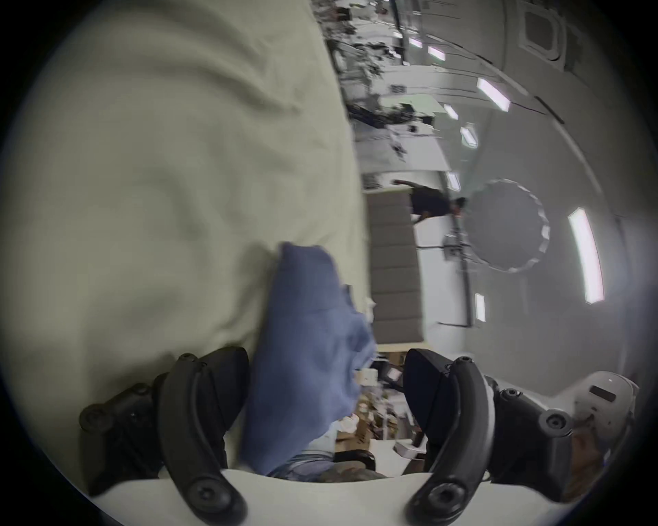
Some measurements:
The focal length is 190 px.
* **more distant: the spot at (397, 264) or the spot at (411, 342):** The spot at (397, 264).
* **farther from lens, the spot at (430, 161) or the spot at (484, 214):** The spot at (430, 161).
* **the spot at (376, 102) distance from viewpoint:** 9 ft.
* **the spot at (413, 332) range from camera:** 3 ft.
* **the spot at (377, 278) z distance from camera:** 4 ft.
* **Euclidean the spot at (376, 102)–the spot at (411, 342):** 12 ft.
